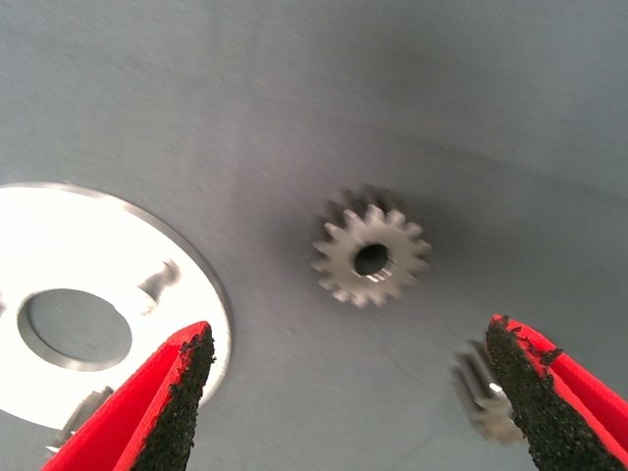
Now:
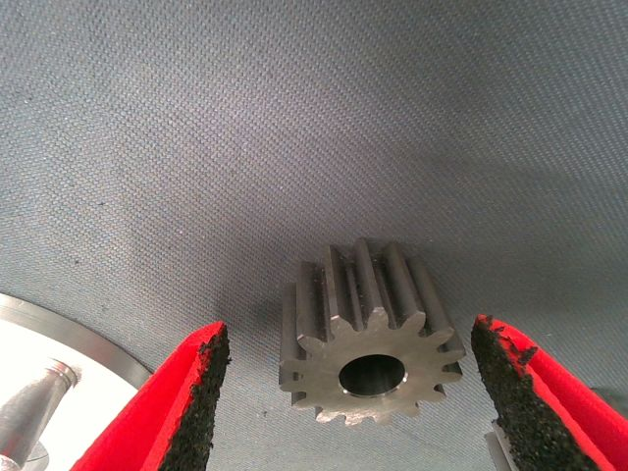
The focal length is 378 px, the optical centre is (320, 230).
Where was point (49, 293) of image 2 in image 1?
[175, 210]
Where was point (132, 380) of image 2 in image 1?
[213, 281]
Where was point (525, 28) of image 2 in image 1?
[468, 75]
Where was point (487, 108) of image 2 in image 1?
[449, 115]
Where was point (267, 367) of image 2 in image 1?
[302, 285]
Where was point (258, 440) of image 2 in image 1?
[284, 356]
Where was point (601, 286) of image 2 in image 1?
[524, 241]
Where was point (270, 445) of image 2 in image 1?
[292, 363]
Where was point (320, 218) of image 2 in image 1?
[352, 174]
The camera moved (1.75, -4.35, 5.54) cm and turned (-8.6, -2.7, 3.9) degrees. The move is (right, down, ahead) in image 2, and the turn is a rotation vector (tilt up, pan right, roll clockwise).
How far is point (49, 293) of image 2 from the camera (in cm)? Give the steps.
Match in image 1: (175, 210)
Lens distortion: small
With the camera's turn undone = (175, 210) rotated by (8.6, 2.7, -3.9) degrees = (190, 163)
Disparity in x = 190 - 49 = 141 px
Pixels from centre = 190 - 320 = -130 px
Depth = (focal length * move right - pixels from centre * move ahead) / disparity = (378 * 1.75 - (-130) * 5.54) / 141 = (661.5 - (-720.2)) / 141 = 1381.7 / 141 = 9.8 cm
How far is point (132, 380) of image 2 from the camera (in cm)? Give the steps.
Match in image 1: (213, 281)
Lens distortion: small
With the camera's turn undone = (213, 281) rotated by (8.6, 2.7, -3.9) degrees = (235, 230)
Disparity in y = 230 - 380 = -150 px
Pixels from centre = 230 - 230 = 0 px
Depth = (focal length * move down - pixels from centre * move ahead) / disparity = (378 * (-4.35) - 0 * 5.54) / (-150) = (-1644.3 - 0) / (-150) = -1644.3 / (-150) = 11.0 cm
